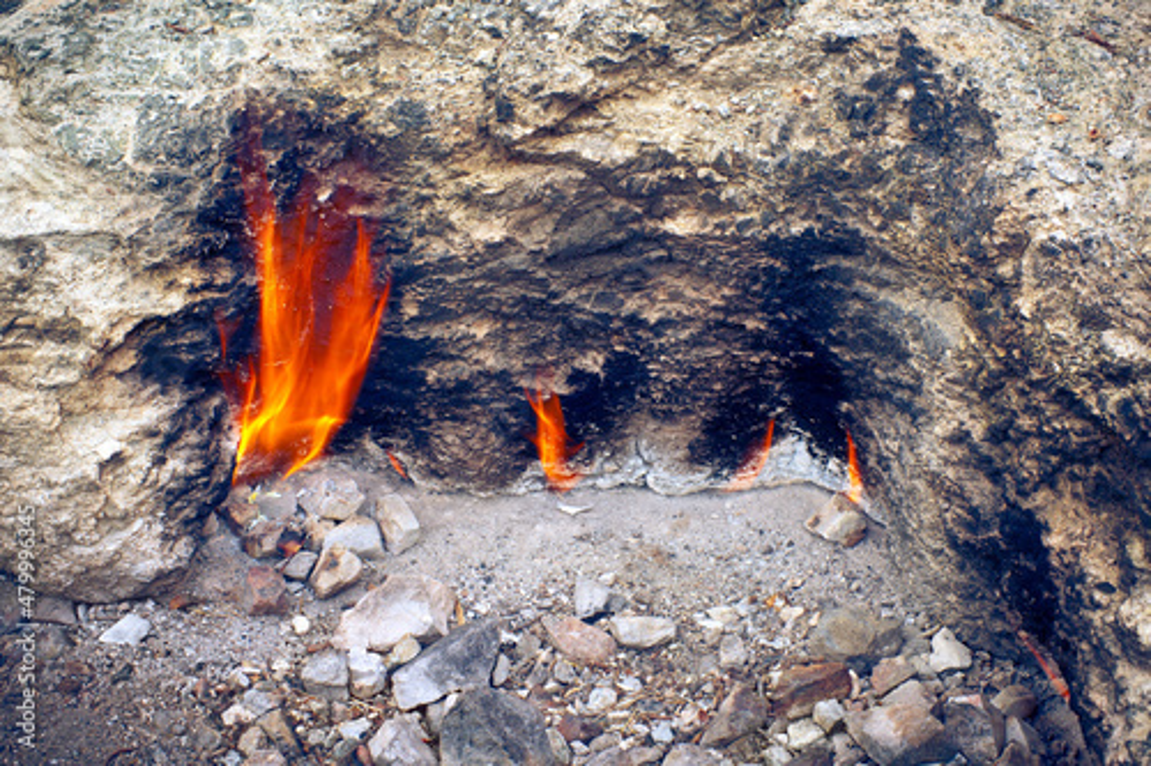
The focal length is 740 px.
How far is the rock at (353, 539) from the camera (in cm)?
307.6
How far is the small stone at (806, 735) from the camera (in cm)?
245.1
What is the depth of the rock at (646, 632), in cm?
279.5
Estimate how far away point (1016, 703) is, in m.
2.49
